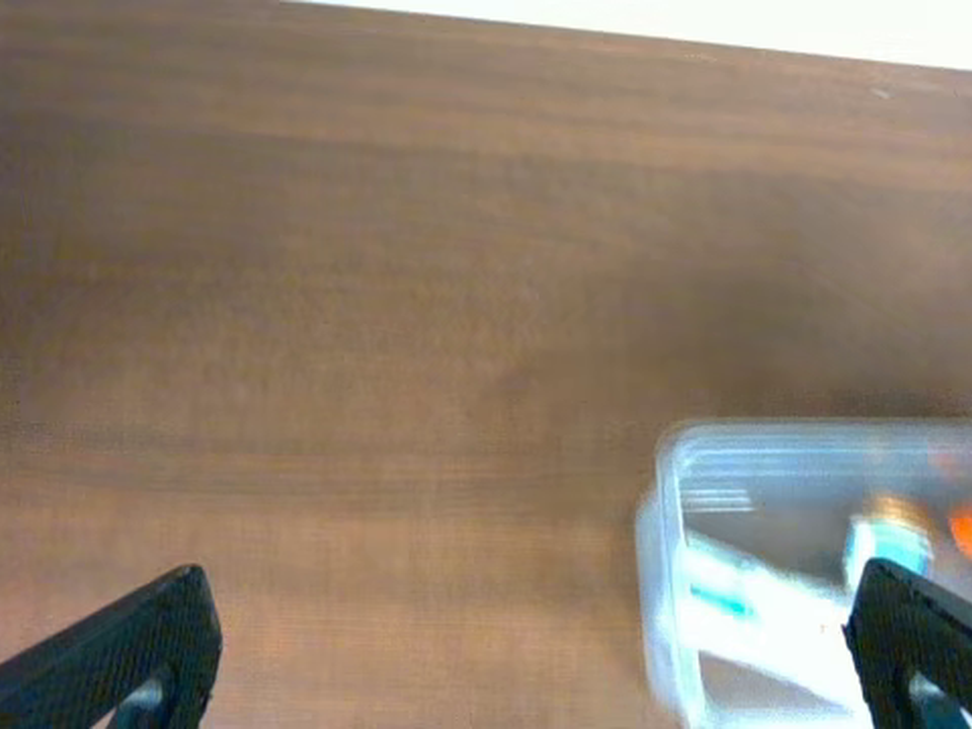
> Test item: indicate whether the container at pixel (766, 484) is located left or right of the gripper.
right
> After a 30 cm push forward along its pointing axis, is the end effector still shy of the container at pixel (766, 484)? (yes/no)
No.
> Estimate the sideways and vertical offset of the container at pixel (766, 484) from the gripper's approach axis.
13.4 cm right and 16.4 cm down.
